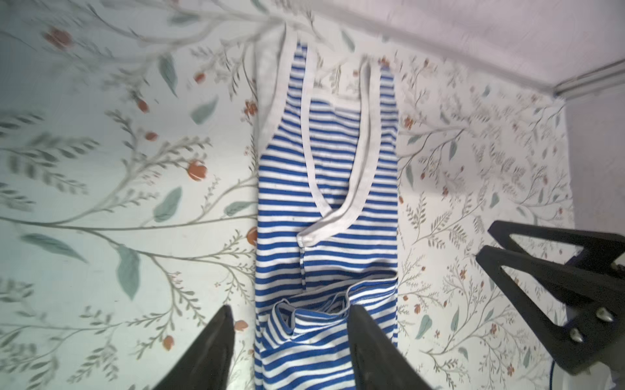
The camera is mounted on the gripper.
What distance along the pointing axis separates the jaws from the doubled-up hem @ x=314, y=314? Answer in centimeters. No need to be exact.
approx. 5 centimeters

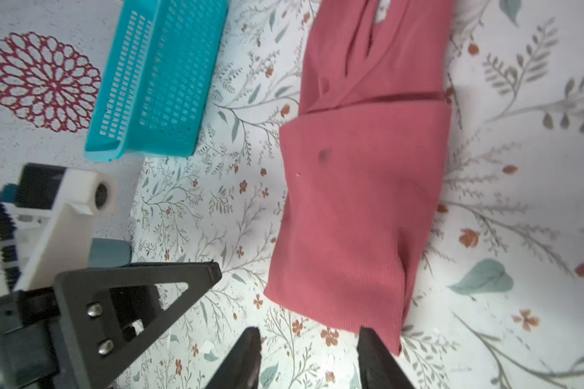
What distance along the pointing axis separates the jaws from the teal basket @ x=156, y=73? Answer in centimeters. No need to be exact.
approx. 32 centimeters

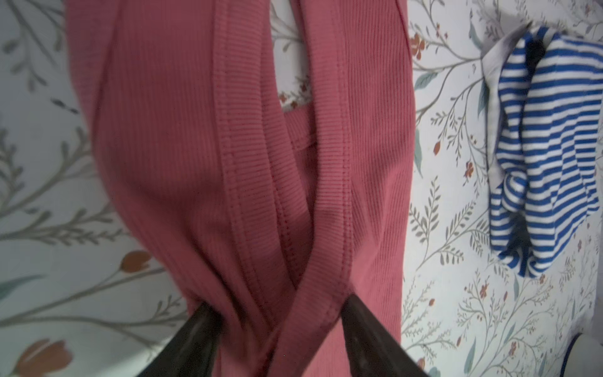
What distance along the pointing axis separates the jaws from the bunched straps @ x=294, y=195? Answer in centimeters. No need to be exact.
approx. 2 centimeters

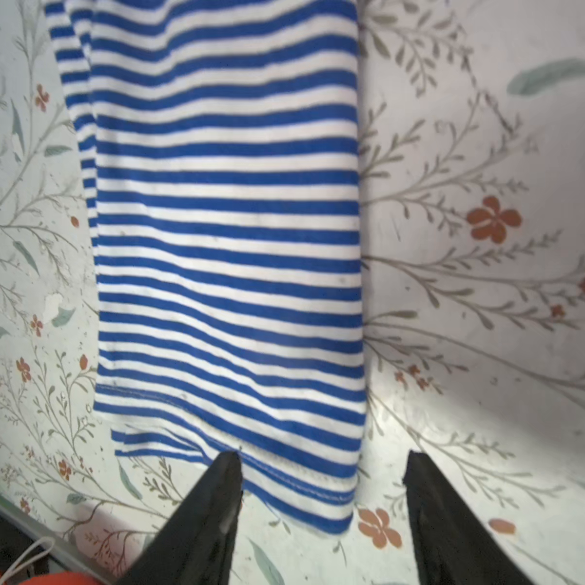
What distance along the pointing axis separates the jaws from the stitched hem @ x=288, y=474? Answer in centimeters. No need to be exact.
approx. 3 centimeters

